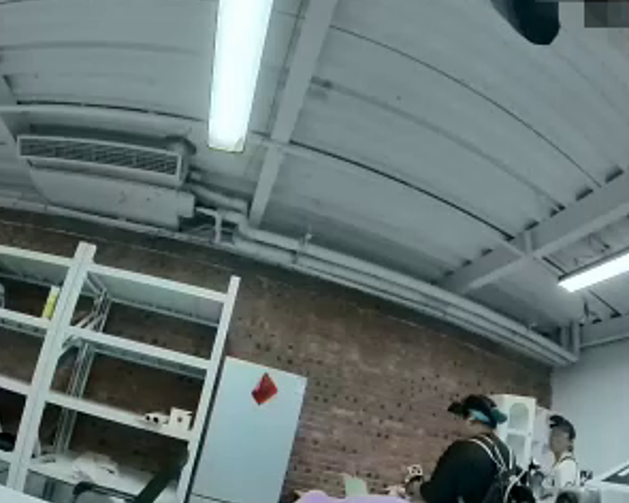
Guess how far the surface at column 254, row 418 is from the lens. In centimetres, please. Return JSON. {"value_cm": 165.8}
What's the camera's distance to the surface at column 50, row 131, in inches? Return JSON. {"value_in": 81.3}
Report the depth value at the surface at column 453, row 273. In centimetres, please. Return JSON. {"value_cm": 319.6}
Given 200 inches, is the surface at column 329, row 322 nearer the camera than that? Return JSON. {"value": true}
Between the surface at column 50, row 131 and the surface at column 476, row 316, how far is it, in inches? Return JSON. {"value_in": 155.8}
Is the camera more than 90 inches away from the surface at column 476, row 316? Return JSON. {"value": true}
